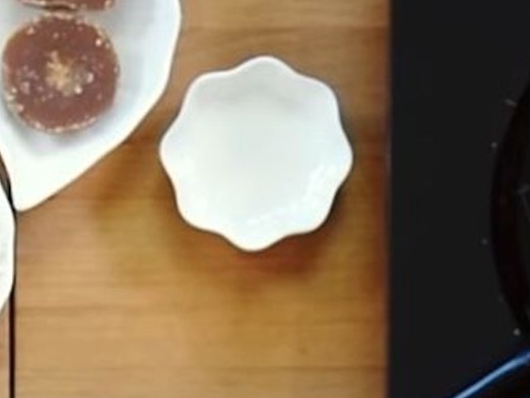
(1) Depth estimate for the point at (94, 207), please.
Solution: approx. 1029 millimetres
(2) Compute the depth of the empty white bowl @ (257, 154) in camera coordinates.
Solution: approx. 1022 millimetres
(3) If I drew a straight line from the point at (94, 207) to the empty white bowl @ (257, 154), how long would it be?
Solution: approx. 68 millimetres
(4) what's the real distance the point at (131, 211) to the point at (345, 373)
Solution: approx. 106 millimetres
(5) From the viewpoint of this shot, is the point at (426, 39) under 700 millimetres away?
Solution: no
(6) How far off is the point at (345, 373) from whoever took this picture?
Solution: approx. 1028 millimetres
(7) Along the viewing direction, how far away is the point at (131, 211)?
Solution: approx. 1030 millimetres
